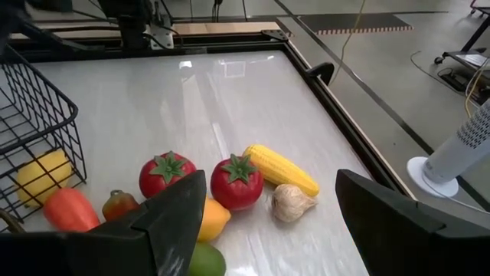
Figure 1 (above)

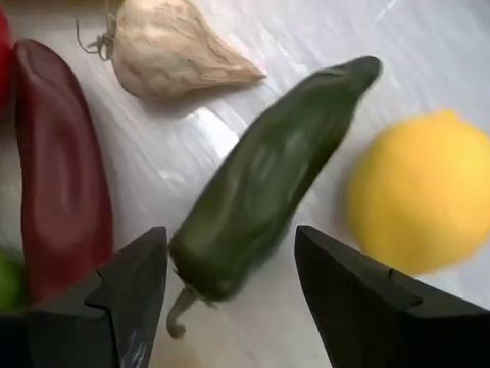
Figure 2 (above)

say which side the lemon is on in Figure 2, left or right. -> right
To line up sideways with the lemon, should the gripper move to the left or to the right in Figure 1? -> left
